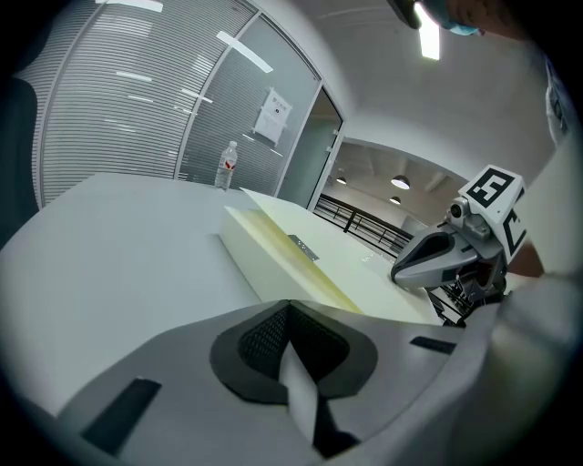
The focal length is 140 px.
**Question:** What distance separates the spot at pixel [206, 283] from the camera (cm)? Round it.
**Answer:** 14 centimetres.

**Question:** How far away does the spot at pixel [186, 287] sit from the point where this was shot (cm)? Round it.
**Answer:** 12 centimetres.

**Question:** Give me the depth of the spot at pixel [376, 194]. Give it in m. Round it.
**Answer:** 4.01 metres.

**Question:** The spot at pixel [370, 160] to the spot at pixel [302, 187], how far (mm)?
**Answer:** 3124 millimetres.

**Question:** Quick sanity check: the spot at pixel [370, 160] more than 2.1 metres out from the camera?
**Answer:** Yes.

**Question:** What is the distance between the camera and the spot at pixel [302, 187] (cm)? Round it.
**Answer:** 234 centimetres.

